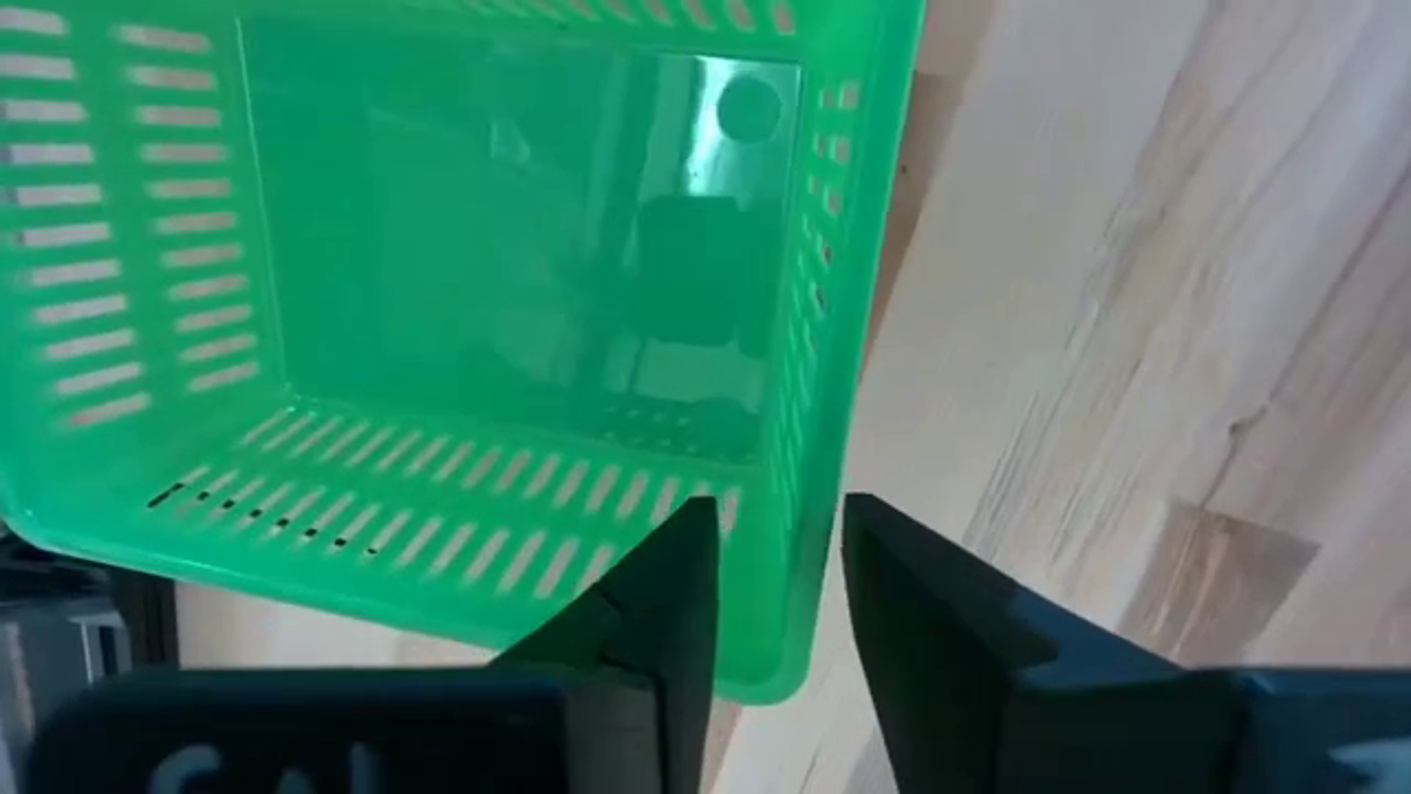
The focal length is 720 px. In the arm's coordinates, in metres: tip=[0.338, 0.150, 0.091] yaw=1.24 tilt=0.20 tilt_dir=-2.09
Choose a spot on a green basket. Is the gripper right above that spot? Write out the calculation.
Green basket: at (488, 287)
Spot straight below the gripper: (778, 529)
Gap right in the image ≈ -0.088 m
Gap up in the image ≈ 0.024 m
Image right, in the arm's axes = (cos(yaw), sin(yaw)) = (cos(1.24), sin(1.24)) = (0.325, 0.946)
Image up, in the arm's axes = (-sin(yaw), cos(yaw)) = (-0.946, 0.325)
Move = gap right × image right + gap up × image up = -0.088 × (0.325, 0.946) + 0.024 × (-0.946, 0.325) = (-0.051, -0.075) m
Target = tip + move = (0.338, 0.150) + (-0.051, -0.075) = (0.287, 0.075) m
Distance to move = √((-0.051)² + (-0.075)²) = 0.091 m
Lined up (within 0.02 m)? 0.091 ≥ 0.02, so no
